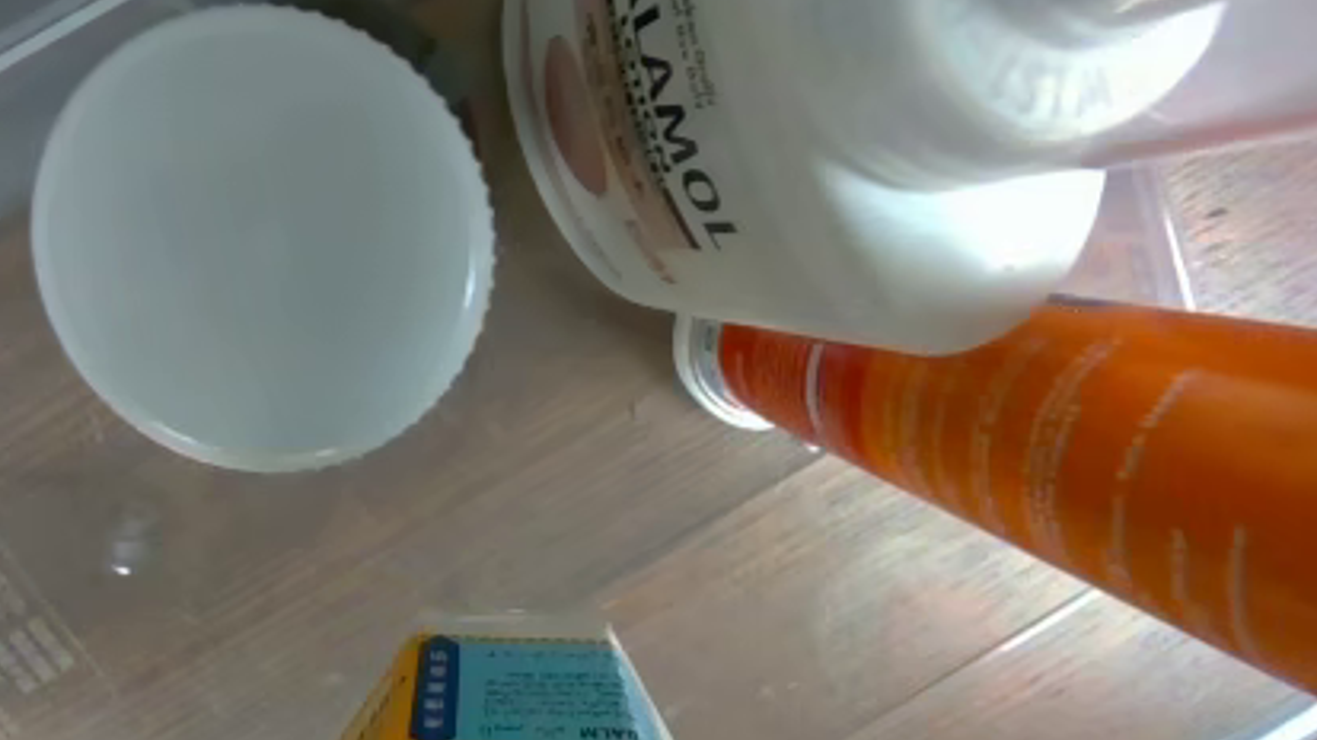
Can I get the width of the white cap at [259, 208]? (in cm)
5.1 cm
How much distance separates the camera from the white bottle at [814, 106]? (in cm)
8.5 cm
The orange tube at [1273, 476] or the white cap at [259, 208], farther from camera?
the white cap
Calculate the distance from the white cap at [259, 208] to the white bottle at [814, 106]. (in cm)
6.2 cm
